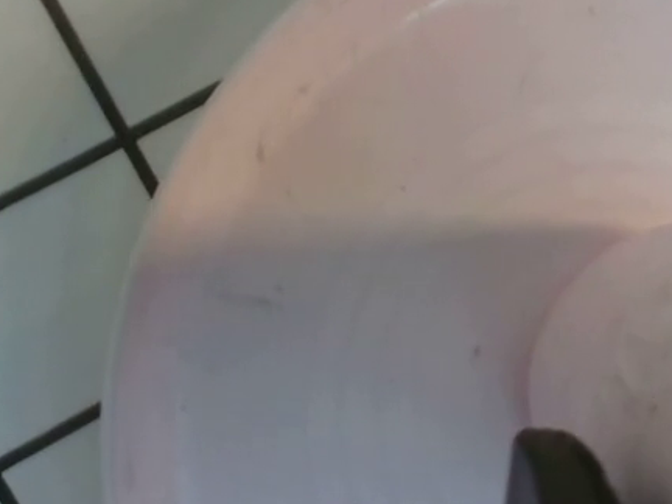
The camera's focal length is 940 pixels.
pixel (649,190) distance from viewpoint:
19.2 cm.
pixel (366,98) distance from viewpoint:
17.7 cm.
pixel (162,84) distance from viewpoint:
18.1 cm.
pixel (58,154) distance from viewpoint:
17.7 cm.
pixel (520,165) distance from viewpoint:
18.5 cm.
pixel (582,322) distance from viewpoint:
17.4 cm.
